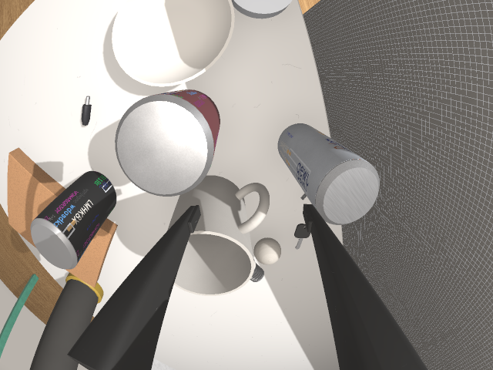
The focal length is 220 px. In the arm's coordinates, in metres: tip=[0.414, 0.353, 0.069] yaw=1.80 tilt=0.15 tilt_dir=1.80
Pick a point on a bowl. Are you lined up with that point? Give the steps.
Bowl: pixel (171, 38)
Spot straight below the gripper: (239, 147)
Error right in the image ≈ -0.071 m
Error up in the image ≈ 0.133 m
Image right, in the arm's axes = (cos(yaw), sin(yaw)) = (cos(1.80), sin(1.80)) = (-0.227, 0.974)
Image up, in the arm's axes = (-sin(yaw), cos(yaw)) = (-0.974, -0.227)
Move = error right × image right + error up × image up = -0.071 × (-0.227, 0.974) + 0.133 × (-0.974, -0.227) = (-0.113, -0.099) m
New position = tip + move = (0.414, 0.353) + (-0.113, -0.099) = (0.301, 0.254) m
Length of the move = √((-0.113)² + (-0.099)²) = 0.150 m
Lined up (within 0.02 m)? 0.150 ≥ 0.02, so no
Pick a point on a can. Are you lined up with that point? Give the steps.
Can: pixel (329, 174)
Spot straight below the gripper: (239, 147)
Error right in the image ≈ 0.052 m
Error up in the image ≈ 0.019 m (measured parallel to the ground, though from here the point appears below the landing spot)
Image right, in the arm's axes = (cos(yaw), sin(yaw)) = (cos(1.80), sin(1.80)) = (-0.227, 0.974)
Image up, in the arm's axes = (-sin(yaw), cos(yaw)) = (-0.974, -0.227)
Move = error right × image right + error up × image up = 0.052 × (-0.227, 0.974) + 0.019 × (-0.974, -0.227) = (-0.030, 0.046) m
New position = tip + move = (0.414, 0.353) + (-0.030, 0.046) = (0.384, 0.399) m
Length of the move = √((-0.030)² + 0.046²) = 0.055 m
Lined up (within 0.02 m)? 0.055 ≥ 0.02, so no
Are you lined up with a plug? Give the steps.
Plug: pixel (87, 112)
Spot straight below the gripper: (239, 147)
Error right in the image ≈ -0.186 m
Error up in the image ≈ 0.070 m
Image right, in the arm's axes = (cos(yaw), sin(yaw)) = (cos(1.80), sin(1.80)) = (-0.227, 0.974)
Image up, in the arm's axes = (-sin(yaw), cos(yaw)) = (-0.974, -0.227)
Move = error right × image right + error up × image up = -0.186 × (-0.227, 0.974) + 0.070 × (-0.974, -0.227) = (-0.026, -0.197) m
New position = tip + move = (0.414, 0.353) + (-0.026, -0.197) = (0.388, 0.156) m
Length of the move = √((-0.026)² + (-0.197)²) = 0.199 m
Lined up (within 0.02 m)? 0.199 ≥ 0.02, so no
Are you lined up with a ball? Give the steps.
Ball: pixel (267, 250)
Spot straight below the gripper: (239, 147)
Error right in the image ≈ 0.025 m
Error up in the image ≈ -0.134 m
Image right, in the arm's axes = (cos(yaw), sin(yaw)) = (cos(1.80), sin(1.80)) = (-0.227, 0.974)
Image up, in the arm's axes = (-sin(yaw), cos(yaw)) = (-0.974, -0.227)
Move = error right × image right + error up × image up = 0.025 × (-0.227, 0.974) + (-0.134) × (-0.974, -0.227) = (0.125, 0.055) m
New position = tip + move = (0.414, 0.353) + (0.125, 0.055) = (0.539, 0.408) m
Length of the move = √(0.125² + 0.055²) = 0.137 m
Lined up (within 0.02 m)? 0.137 ≥ 0.02, so no
